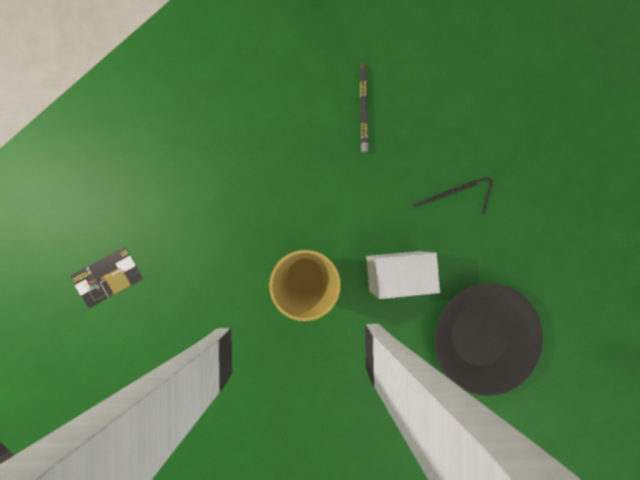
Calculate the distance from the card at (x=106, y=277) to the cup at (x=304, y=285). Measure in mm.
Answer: around 284 millimetres
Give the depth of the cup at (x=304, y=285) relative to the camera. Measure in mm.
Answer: around 389 millimetres
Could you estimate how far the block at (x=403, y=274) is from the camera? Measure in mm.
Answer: around 346 millimetres
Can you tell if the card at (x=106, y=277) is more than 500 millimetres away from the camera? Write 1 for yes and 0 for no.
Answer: 0
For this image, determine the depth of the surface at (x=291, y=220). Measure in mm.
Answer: around 392 millimetres
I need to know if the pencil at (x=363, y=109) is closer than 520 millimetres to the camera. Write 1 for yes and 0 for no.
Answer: 1
